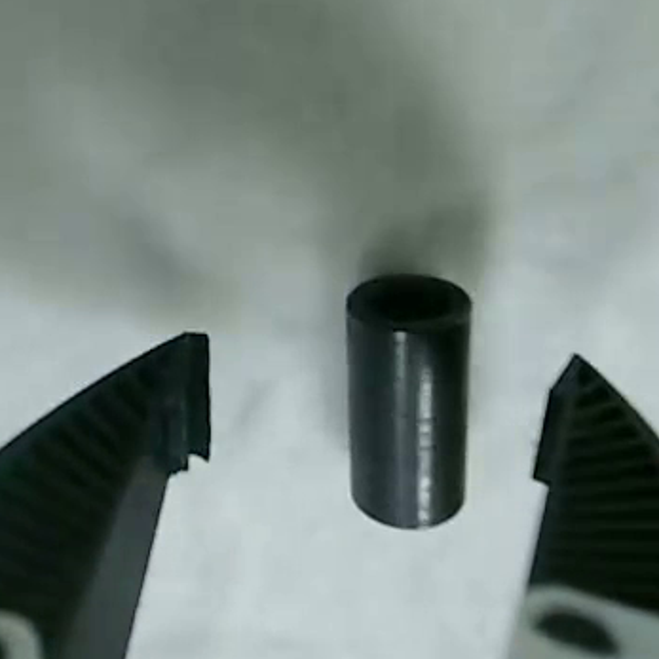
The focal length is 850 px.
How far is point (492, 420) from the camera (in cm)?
15.9
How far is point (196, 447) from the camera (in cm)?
12.7
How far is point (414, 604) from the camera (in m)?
0.17
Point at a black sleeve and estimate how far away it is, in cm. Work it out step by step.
Location: (409, 399)
Endpoints: (408, 274), (408, 528)
Span in the image = 528 - 274 = 254 px
Real span ≈ 4.2 cm
Depth = focal length · real span / span in the image = 850 · 4.2 / 254 = 14.1 cm
